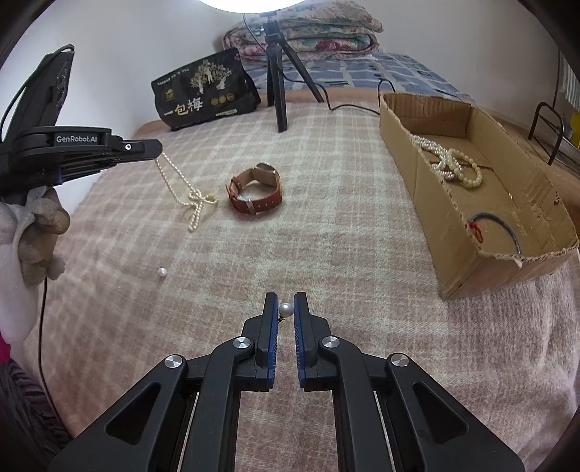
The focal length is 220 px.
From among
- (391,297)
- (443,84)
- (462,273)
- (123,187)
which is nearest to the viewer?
(462,273)

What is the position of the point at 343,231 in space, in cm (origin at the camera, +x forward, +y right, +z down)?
(18.7, 4.9, -0.9)

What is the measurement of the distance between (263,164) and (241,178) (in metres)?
0.03

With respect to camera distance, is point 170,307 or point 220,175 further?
point 220,175

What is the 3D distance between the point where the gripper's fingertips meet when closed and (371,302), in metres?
0.06

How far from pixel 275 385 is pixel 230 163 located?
268 millimetres

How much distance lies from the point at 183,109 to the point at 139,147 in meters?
0.34

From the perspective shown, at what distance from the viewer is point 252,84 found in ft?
1.23

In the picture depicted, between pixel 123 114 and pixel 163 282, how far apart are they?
1.955 ft

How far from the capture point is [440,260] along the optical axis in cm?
13.6

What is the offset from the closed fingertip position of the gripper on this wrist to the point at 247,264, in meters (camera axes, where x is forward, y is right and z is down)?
(0.056, -0.033, -0.017)

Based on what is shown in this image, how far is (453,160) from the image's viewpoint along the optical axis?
19.7cm

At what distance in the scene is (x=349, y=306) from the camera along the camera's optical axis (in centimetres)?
14.8

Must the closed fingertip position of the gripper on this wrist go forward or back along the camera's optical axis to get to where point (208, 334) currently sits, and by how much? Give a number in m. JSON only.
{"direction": "forward", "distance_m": 0.026}

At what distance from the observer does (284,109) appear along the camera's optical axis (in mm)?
319

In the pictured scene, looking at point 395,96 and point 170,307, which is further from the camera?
point 395,96

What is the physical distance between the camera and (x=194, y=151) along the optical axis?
0.34 metres

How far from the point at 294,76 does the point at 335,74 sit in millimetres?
139

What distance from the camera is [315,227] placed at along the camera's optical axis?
19.4 centimetres

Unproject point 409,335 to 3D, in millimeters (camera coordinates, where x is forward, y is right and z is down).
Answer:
(127, 86, 65)

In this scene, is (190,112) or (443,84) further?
(443,84)

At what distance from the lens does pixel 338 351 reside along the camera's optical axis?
0.227 ft

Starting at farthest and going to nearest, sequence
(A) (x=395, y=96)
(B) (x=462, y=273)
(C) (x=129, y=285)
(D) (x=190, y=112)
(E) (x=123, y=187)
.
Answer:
(D) (x=190, y=112) → (E) (x=123, y=187) → (A) (x=395, y=96) → (C) (x=129, y=285) → (B) (x=462, y=273)

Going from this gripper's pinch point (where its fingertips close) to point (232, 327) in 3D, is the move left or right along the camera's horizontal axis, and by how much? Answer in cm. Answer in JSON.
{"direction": "left", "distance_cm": 4.1}

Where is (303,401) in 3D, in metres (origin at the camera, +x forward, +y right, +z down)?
(0.117, 0.012, 0.103)

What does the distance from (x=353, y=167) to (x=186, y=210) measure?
20.0 cm

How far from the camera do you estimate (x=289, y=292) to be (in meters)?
0.16
